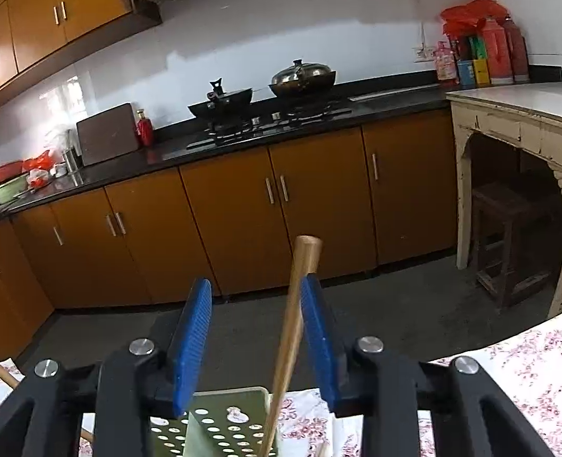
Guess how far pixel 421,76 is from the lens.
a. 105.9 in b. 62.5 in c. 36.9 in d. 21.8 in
b

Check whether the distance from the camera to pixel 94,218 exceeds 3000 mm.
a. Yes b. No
b

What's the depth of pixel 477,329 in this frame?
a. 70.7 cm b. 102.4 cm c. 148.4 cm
b

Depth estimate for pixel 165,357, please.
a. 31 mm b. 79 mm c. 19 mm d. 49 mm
b

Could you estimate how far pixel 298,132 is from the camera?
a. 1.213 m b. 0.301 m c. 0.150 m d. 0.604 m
a

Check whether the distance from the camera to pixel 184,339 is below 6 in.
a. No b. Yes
b

